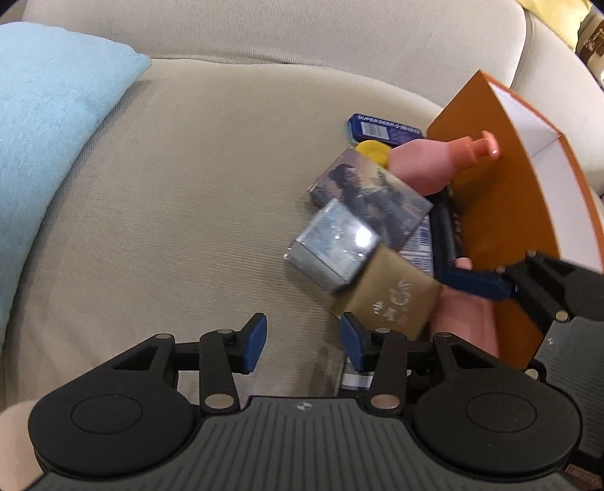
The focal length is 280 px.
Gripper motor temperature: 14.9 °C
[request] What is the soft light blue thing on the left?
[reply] It is a cushion or pillow.
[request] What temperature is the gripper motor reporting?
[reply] The gripper motor is reporting 14.9 °C.
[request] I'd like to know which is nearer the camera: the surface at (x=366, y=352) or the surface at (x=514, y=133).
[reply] The surface at (x=366, y=352)
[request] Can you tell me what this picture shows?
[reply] A black gripper with blue fingertips is over a beige sofa where small boxes and pink bottles lie in a pile next to an open box, with a light blue cushion at the left.
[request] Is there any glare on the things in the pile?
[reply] Yes, there is a bright reflection on the shiny silvery box.
